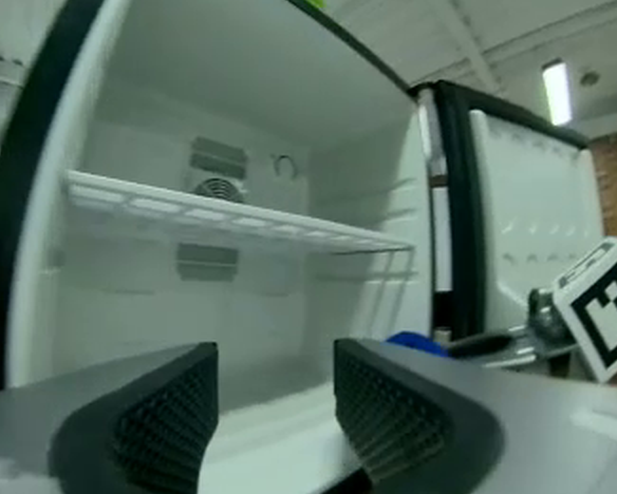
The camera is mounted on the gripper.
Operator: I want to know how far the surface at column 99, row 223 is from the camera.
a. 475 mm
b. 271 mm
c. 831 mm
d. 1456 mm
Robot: b.
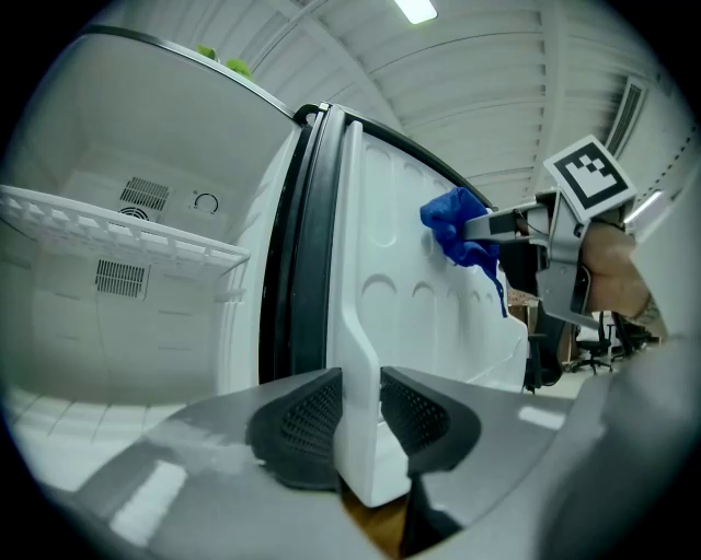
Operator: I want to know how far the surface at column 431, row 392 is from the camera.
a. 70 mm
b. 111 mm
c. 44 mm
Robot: a.
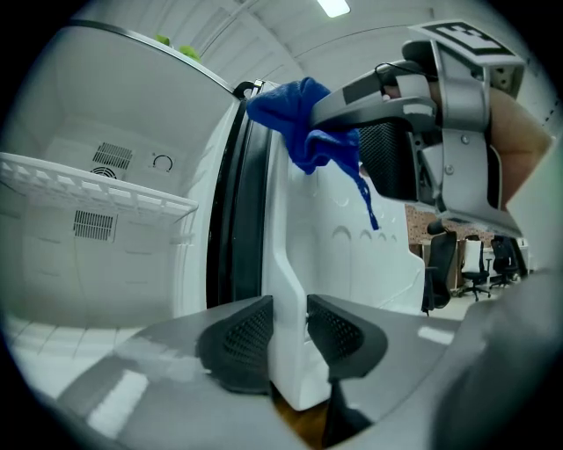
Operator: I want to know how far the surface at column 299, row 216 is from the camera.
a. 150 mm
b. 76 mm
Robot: a.
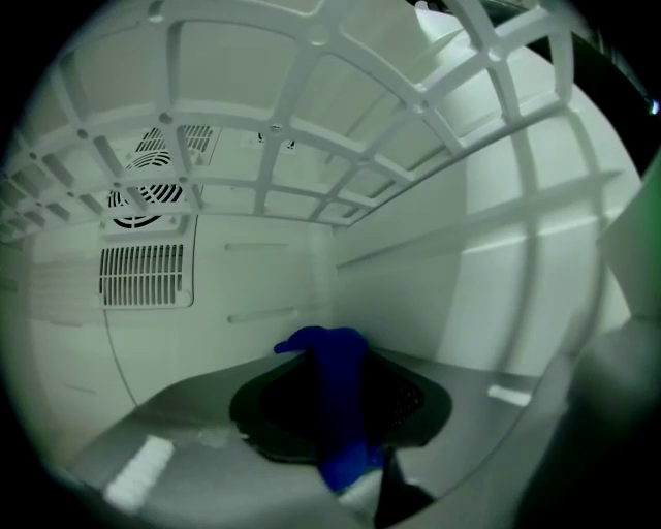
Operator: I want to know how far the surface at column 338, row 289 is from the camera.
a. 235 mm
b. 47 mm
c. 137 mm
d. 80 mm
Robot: c.
